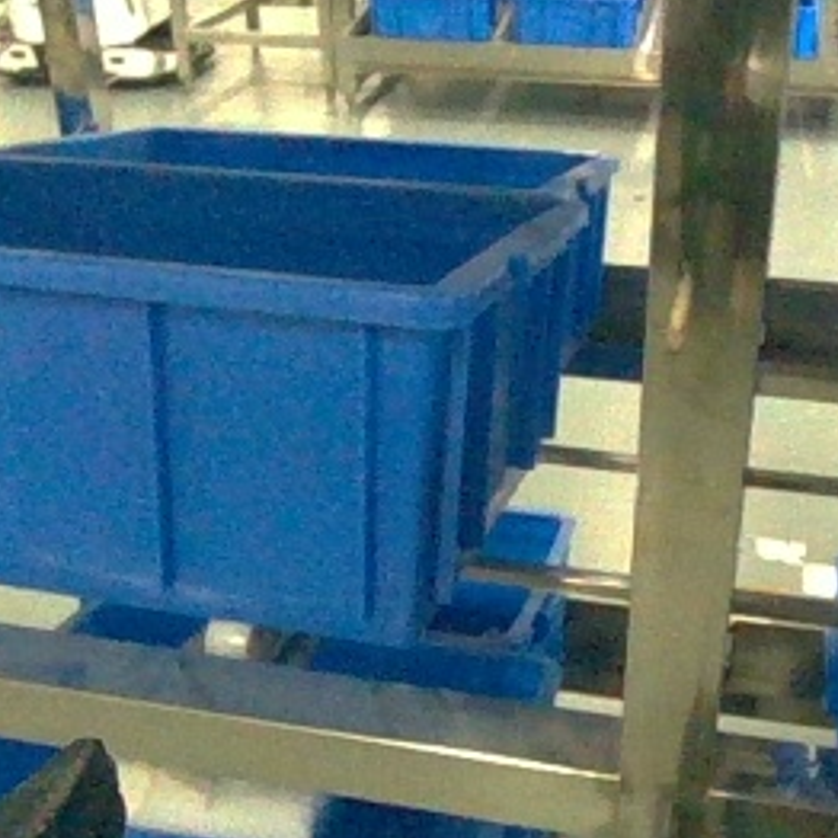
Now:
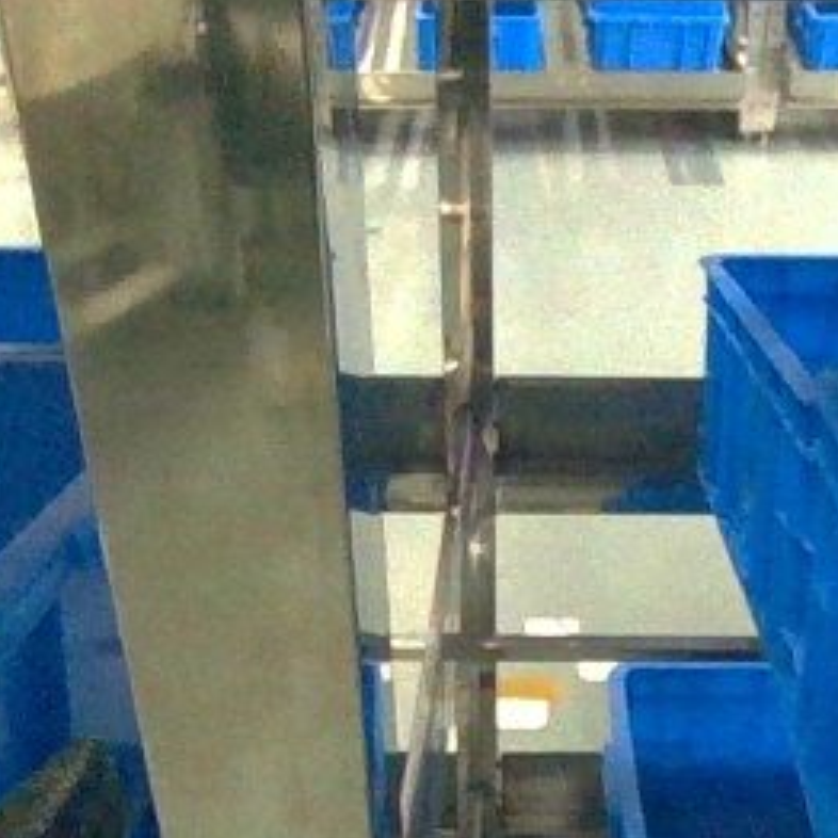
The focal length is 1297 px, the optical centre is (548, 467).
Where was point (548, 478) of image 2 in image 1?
[805, 368]
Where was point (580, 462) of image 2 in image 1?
[834, 357]
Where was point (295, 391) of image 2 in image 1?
[770, 32]
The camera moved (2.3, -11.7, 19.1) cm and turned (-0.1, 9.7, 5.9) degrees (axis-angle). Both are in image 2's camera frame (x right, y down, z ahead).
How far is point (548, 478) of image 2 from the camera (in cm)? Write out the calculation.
Match in image 1: (805, 368)
Lens distortion: small
With the camera's turn undone = (805, 368) rotated by (0.1, -9.7, -5.9) degrees = (571, 353)
Parallax in y = 353 − 478 = -125 px
Pixels from centre = 353 − 467 = -114 px
Depth = (focal length × move down − pixels from centre × move ahead) / parallax = (1297 × (-11.7) − (-114) × 19.1) / (-125) = (-15174.9 − (-2177.4)) / (-125) = -12997.5 / (-125) = 104.0 cm
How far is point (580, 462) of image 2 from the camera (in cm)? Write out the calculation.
Match in image 1: (834, 357)
Lens distortion: small
With the camera's turn undone = (834, 357) rotated by (0.1, -9.7, -5.9) degrees = (598, 340)
Parallax in y = 340 − 462 = -122 px
Pixels from centre = 340 − 467 = -127 px
Depth = (focal length × move down − pixels from centre × move ahead) / parallax = (1297 × (-11.7) − (-127) × 19.1) / (-122) = (-15174.9 − (-2425.7)) / (-122) = -12749.2 / (-122) = 104.5 cm
